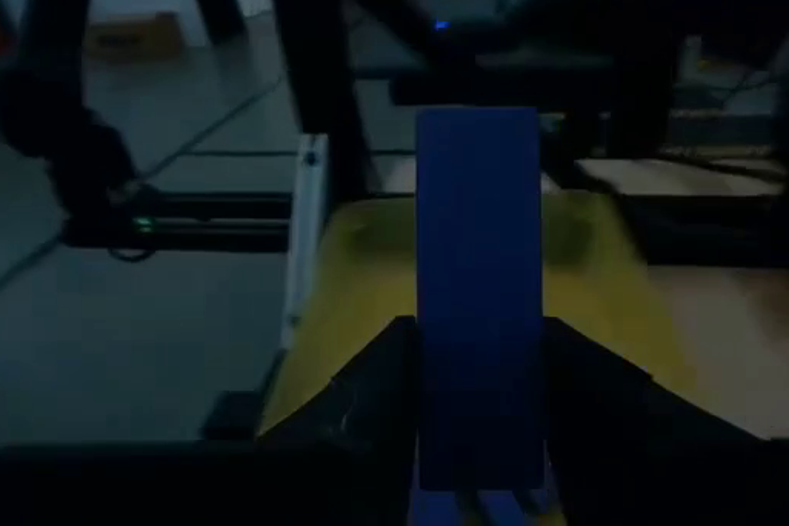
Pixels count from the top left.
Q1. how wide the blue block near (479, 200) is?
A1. 0.023 meters.

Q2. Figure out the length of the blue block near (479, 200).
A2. 0.070 meters.

